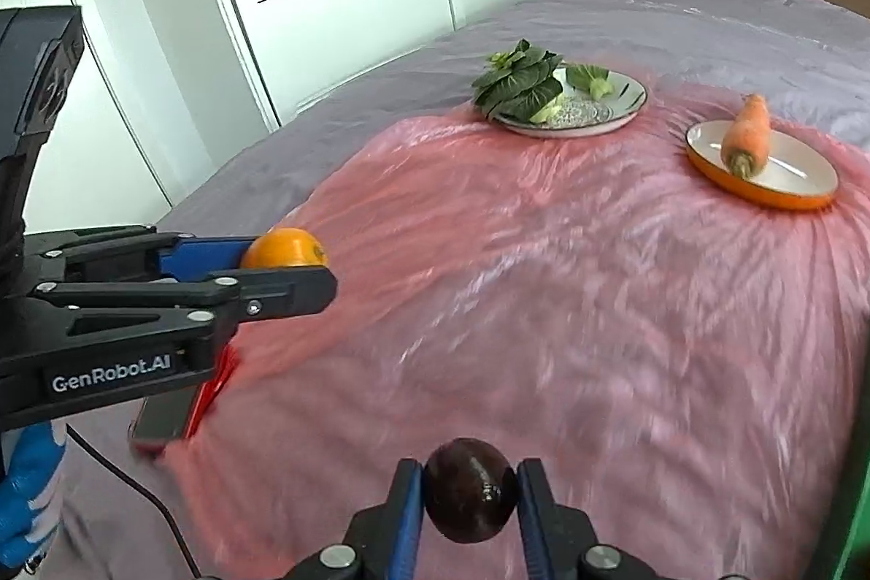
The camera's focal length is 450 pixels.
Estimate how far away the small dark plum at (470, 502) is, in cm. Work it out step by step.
Real size ≈ 2.6 cm
Opposite edges: (470, 438), (470, 543)
Size in pixels = 543 - 438 = 105 px
Depth = focal length × real size / size in pixels = 450 × 2.6 / 105 = 11.1 cm
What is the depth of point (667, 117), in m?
0.431
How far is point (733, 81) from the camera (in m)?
0.475
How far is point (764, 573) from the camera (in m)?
0.163
